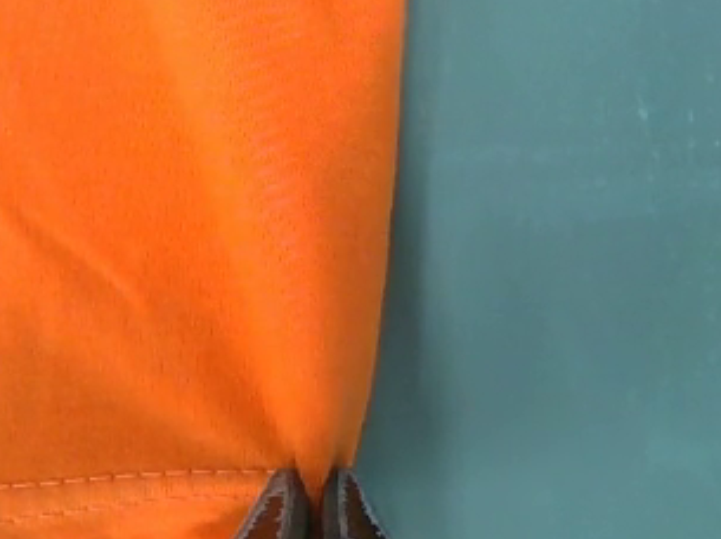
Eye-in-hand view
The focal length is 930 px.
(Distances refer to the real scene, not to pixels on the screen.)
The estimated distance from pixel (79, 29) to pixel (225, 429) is 5.9 centimeters.
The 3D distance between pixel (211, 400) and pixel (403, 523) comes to 4.0 centimeters.
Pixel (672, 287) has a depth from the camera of 13.6 centimeters.
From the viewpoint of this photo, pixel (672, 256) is 13.6 centimeters away.
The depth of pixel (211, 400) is 13.0 centimeters.
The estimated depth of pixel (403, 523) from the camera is 14.8 centimeters.
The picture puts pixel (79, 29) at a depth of 12.9 centimeters.
